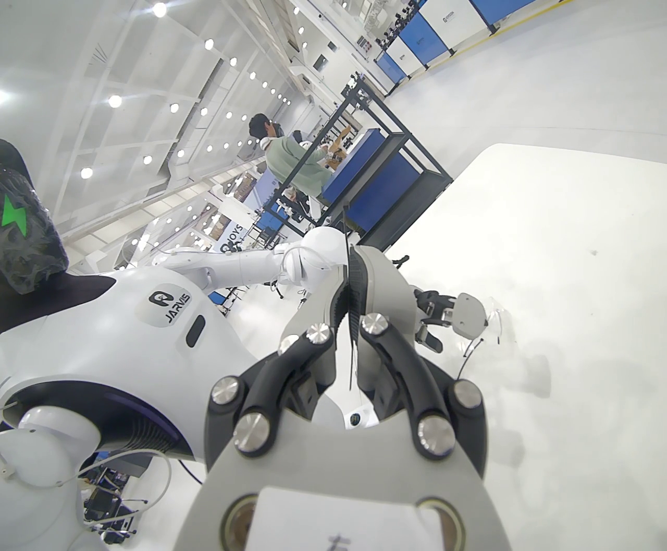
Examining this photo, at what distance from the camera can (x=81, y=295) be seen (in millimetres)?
344

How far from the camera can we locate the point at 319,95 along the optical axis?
19.410ft

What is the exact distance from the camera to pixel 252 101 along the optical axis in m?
5.672

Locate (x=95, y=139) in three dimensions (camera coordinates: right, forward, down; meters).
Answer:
(-3.412, 3.052, -1.691)

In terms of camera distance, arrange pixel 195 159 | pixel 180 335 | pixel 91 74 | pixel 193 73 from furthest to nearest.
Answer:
pixel 195 159, pixel 193 73, pixel 91 74, pixel 180 335

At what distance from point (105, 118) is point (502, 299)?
4.762 metres

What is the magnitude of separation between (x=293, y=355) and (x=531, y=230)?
56.9 centimetres

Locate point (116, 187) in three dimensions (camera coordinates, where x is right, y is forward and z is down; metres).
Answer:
(-3.947, 3.982, -1.315)

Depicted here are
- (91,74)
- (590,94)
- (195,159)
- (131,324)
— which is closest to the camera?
(131,324)

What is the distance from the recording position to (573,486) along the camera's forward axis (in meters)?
0.253

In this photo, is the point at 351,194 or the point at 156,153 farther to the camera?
the point at 156,153

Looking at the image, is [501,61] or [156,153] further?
[156,153]

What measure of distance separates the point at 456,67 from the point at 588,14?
2078 mm

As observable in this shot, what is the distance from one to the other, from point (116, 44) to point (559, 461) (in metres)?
4.552

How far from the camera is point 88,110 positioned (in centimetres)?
269.1

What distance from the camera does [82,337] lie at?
0.302 metres

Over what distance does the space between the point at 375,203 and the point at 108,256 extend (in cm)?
470.8

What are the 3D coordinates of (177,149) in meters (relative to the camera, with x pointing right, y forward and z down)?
(-3.474, 4.947, -2.370)

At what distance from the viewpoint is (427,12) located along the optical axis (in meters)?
3.792

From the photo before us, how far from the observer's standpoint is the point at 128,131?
3498mm

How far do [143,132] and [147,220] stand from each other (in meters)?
1.600

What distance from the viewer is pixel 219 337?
18.28 inches

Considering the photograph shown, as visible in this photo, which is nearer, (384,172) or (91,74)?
(384,172)
